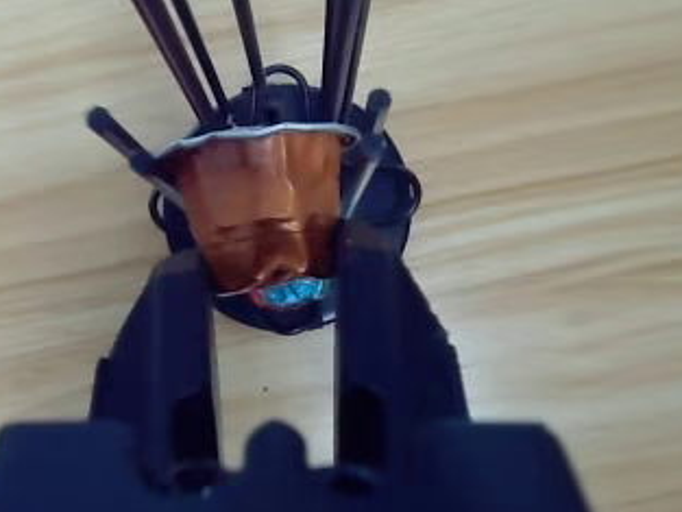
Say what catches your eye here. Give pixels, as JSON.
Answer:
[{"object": "orange capsule", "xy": [258, 205]}]

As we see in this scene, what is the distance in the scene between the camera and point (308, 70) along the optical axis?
0.297 m

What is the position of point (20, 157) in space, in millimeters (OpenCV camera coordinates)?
(-147, -45, 285)

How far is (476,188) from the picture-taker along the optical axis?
0.298 m

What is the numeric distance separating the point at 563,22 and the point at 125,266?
22.7cm

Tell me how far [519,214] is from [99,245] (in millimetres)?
189

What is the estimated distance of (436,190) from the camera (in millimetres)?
297

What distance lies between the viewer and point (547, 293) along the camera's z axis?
0.971ft

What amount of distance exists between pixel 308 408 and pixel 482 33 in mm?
186

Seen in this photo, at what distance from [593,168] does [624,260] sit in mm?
43

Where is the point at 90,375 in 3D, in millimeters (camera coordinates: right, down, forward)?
(-111, 53, 277)

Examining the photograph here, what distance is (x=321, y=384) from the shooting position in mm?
284

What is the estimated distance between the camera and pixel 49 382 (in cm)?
27.7

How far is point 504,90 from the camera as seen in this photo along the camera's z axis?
0.994ft

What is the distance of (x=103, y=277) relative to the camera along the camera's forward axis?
11.12 inches
